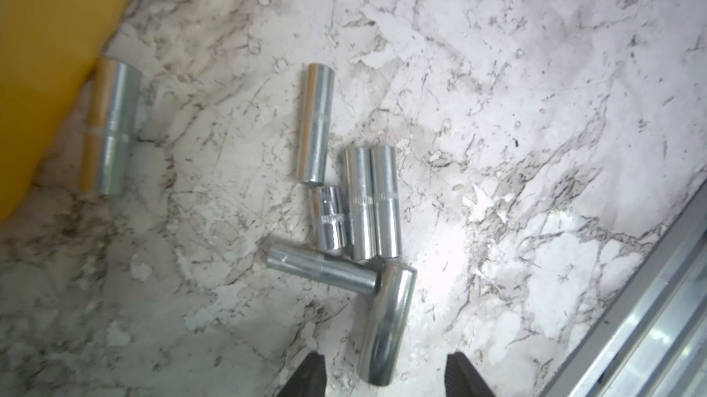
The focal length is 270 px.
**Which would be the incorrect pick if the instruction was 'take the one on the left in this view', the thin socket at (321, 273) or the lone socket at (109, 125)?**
The thin socket.

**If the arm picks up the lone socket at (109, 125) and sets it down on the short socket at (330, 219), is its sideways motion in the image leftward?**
No.

